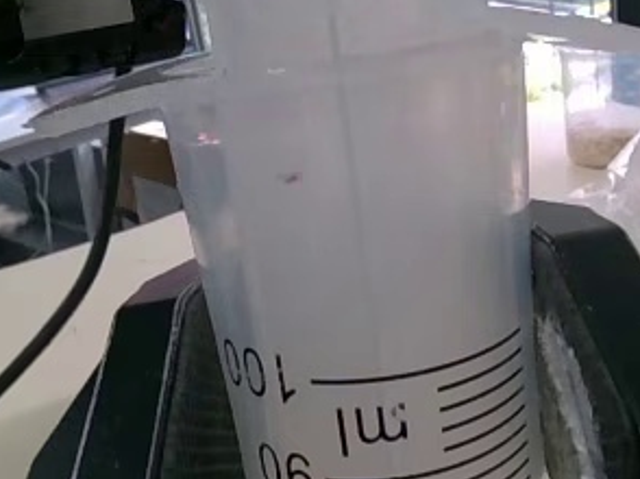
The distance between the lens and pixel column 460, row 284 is 3 inches.
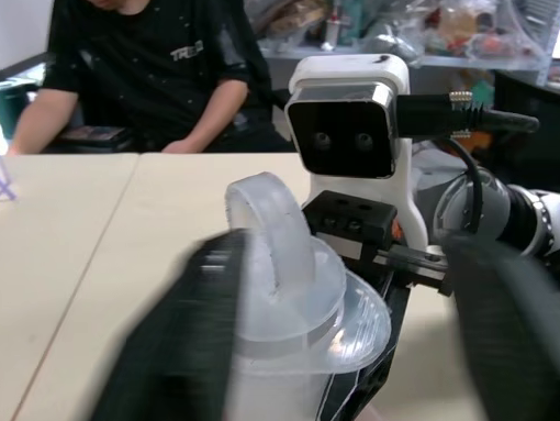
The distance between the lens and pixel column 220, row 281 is 3 inches.
